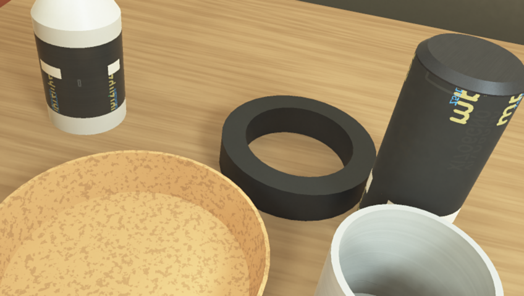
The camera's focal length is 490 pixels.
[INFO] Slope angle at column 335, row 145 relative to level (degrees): 90
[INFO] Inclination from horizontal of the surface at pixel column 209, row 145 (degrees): 0
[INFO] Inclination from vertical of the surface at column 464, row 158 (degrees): 0
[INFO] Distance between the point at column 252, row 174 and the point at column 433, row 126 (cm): 12.1
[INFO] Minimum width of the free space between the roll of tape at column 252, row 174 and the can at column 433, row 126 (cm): 0.7
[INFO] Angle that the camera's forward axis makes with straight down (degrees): 51
